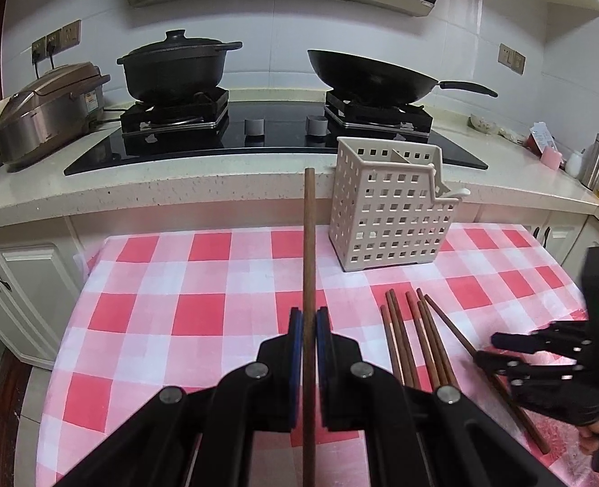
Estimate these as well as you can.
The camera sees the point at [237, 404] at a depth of 61 mm.
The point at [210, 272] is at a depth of 332 mm.
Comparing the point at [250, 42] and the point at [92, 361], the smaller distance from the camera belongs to the point at [92, 361].
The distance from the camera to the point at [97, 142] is 478 mm.
